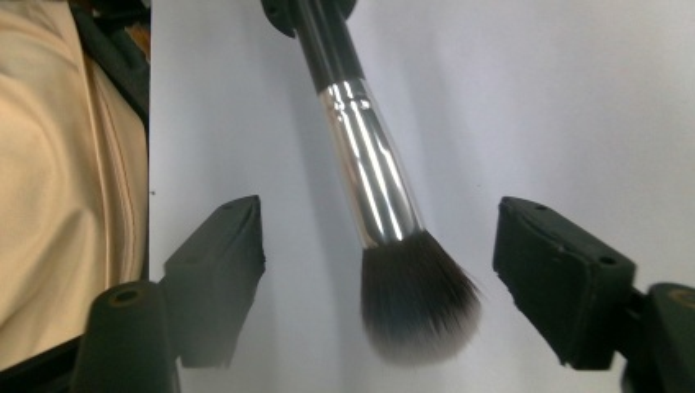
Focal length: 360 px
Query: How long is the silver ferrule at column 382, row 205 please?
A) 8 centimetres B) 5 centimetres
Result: B
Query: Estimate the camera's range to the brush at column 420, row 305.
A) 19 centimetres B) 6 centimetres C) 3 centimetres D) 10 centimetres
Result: D
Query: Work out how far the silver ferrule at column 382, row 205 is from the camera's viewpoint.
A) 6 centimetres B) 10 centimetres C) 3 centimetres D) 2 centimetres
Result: B
